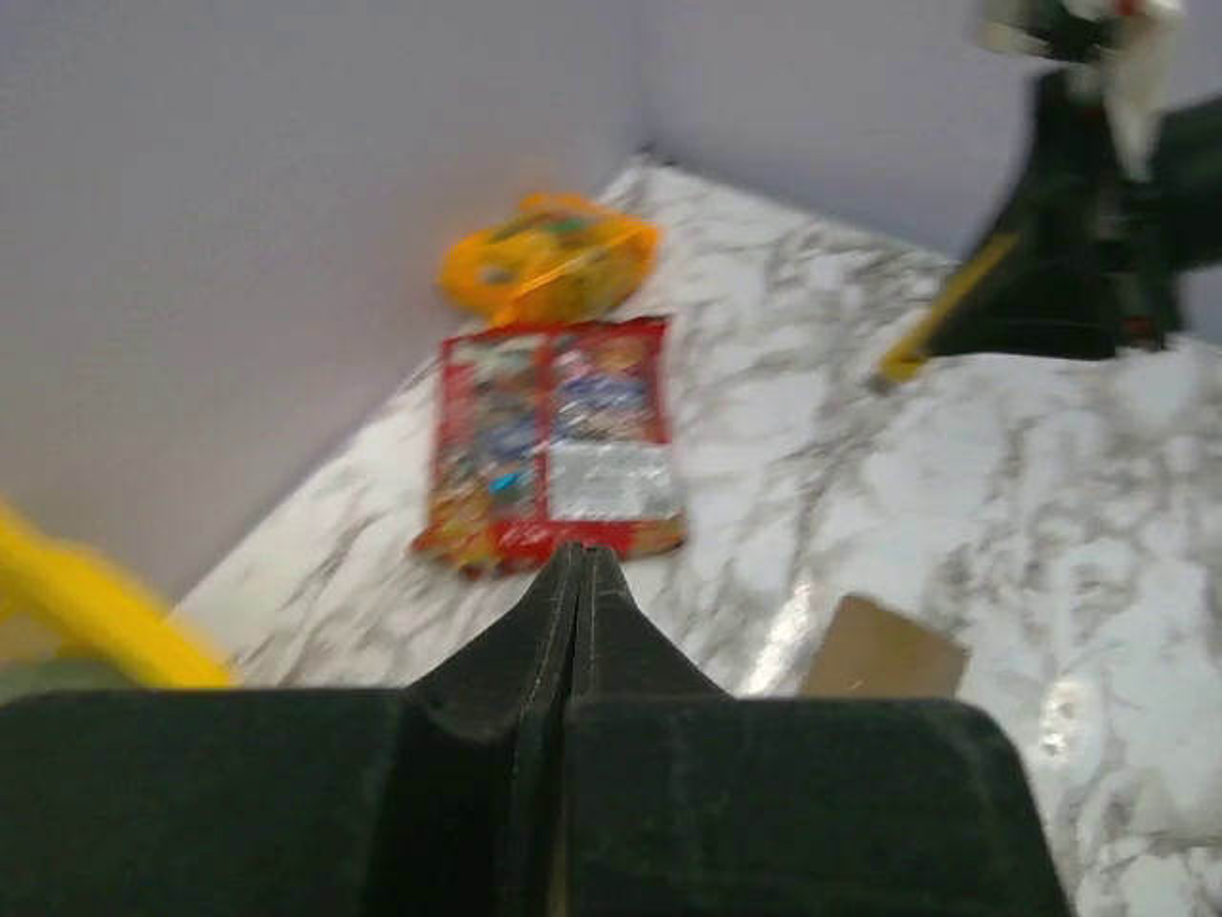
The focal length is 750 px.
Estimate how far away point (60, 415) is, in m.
0.452
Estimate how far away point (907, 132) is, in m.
0.728
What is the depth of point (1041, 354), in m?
0.320
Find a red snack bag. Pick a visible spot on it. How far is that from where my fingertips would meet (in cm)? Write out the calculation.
Where the fingertips would meet: pixel (584, 562), depth ≈ 14.9 cm
Red snack bag: pixel (548, 453), depth ≈ 59.7 cm
Forward = object depth − fingertip depth = 59.7 − 14.9 = 44.8 cm
Right of the fingertips ≈ -4.7 cm
Down from the fingertips ≈ -3.0 cm
Straight-line distance = √(forward² + right² + down²) = √(44.8² + (-4.7)² + (-3.0)²) = 45.1 cm
